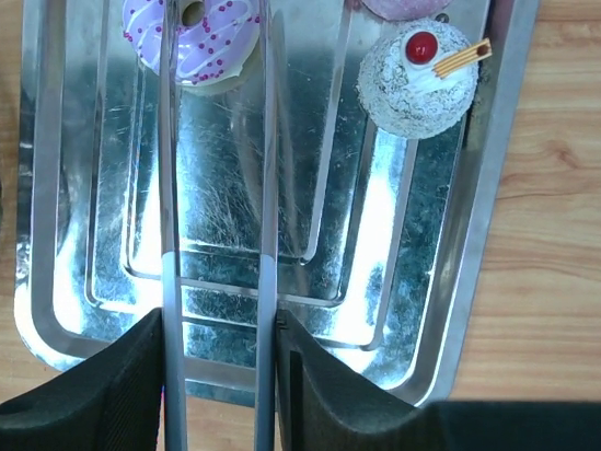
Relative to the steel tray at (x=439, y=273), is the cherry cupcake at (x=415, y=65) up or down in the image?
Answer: Up
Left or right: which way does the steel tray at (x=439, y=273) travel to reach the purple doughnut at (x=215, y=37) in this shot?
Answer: Left
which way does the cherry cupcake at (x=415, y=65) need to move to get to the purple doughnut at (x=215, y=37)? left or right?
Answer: Left
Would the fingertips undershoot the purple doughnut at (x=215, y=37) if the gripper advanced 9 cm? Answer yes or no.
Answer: Yes
